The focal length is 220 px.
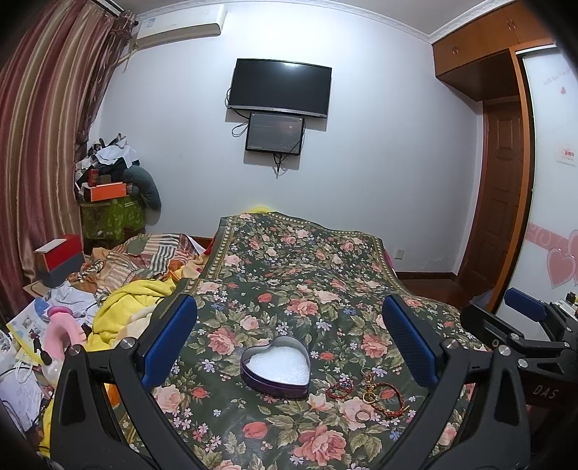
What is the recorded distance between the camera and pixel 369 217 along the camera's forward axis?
1.747 m

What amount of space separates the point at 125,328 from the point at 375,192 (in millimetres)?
1777

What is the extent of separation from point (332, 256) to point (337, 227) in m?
0.931

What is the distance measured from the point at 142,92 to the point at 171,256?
1535 millimetres

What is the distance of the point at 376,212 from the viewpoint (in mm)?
1738

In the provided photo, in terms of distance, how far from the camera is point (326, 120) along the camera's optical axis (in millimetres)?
1505

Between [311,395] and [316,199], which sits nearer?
[311,395]

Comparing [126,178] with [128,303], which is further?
[126,178]

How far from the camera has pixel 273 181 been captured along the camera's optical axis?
1627 mm

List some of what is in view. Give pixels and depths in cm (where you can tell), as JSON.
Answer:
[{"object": "small red beaded bracelet", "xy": [340, 390]}, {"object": "heart-shaped tin", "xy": [276, 366], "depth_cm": 26.6}, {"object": "gold clasp", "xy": [370, 397], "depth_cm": 23.9}, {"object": "red cord bracelet", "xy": [390, 400]}, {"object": "floral bedspread", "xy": [296, 274], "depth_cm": 61.0}, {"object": "plain ring", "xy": [362, 415]}]

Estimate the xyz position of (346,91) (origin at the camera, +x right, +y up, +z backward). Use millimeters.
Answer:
(441, 1102, -1436)

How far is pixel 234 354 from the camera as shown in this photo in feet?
0.974

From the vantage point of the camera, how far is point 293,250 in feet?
2.788

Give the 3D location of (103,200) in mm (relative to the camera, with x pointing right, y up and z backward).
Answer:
(-1272, 221, -1101)

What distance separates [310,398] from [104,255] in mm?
996

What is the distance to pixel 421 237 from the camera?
183.1 cm

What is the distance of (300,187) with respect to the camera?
165.0cm

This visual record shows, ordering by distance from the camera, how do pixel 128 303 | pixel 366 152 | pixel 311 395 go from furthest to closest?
pixel 366 152 → pixel 128 303 → pixel 311 395
